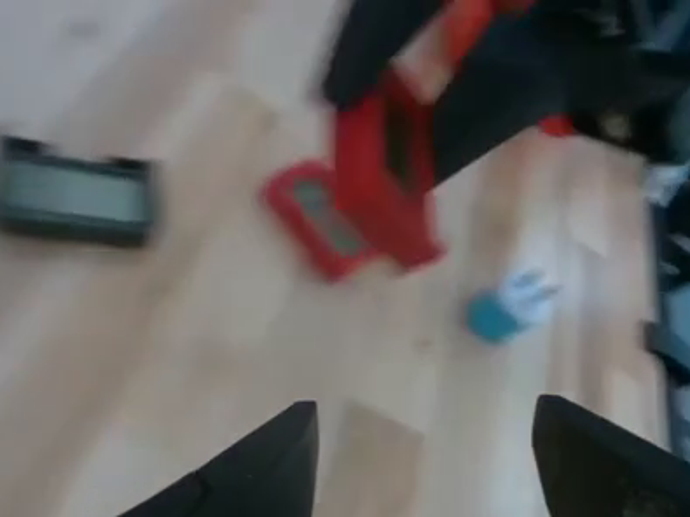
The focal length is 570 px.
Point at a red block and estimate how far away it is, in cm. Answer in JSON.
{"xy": [383, 142], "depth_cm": 14.1}
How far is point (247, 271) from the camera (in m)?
0.267
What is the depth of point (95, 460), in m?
0.200
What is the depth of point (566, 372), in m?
0.357
